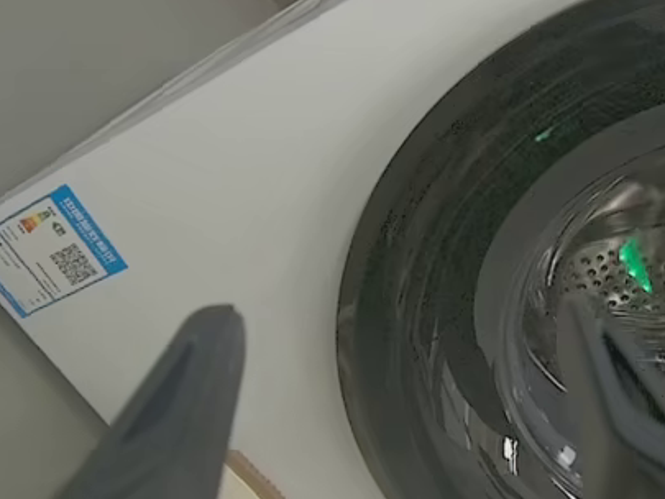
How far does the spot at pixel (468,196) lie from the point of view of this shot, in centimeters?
41.6 cm
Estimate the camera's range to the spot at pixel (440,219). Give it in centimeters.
42.4 cm
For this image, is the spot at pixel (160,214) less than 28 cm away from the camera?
no
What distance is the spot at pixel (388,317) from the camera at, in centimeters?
45.8 cm
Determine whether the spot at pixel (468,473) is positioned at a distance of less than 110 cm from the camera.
yes
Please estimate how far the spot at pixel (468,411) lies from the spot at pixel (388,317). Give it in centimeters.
8.9 cm
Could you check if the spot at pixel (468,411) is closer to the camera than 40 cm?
no
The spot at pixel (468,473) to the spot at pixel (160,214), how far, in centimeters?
24.7 cm
